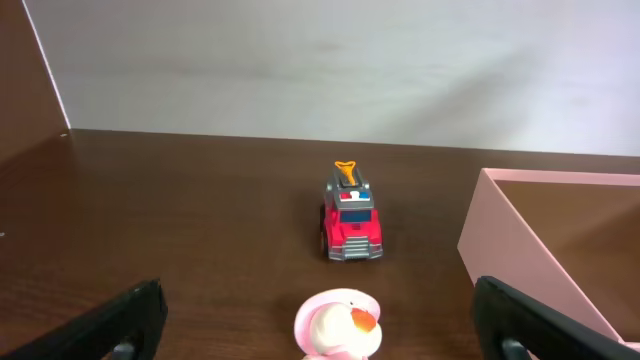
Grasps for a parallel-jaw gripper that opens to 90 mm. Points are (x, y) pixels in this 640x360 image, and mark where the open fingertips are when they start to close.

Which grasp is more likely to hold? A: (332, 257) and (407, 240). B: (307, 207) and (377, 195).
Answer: B

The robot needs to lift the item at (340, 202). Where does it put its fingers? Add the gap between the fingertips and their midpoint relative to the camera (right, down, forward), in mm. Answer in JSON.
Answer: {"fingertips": [[312, 213], [378, 201]], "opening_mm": 78, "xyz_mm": [28, 29, 361]}

